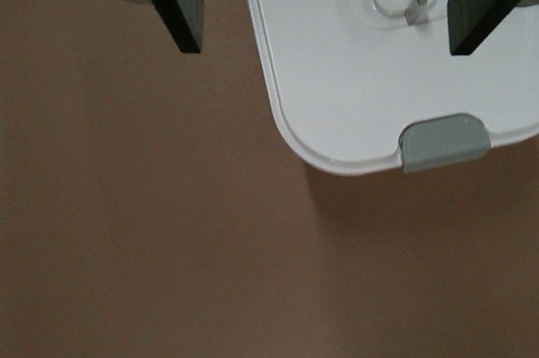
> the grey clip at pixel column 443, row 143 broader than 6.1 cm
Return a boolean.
False
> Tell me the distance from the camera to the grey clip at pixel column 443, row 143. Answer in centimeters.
30.1 cm
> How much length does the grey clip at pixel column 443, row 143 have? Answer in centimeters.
6.5 cm
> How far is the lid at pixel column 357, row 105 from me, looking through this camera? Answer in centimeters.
30.8 cm
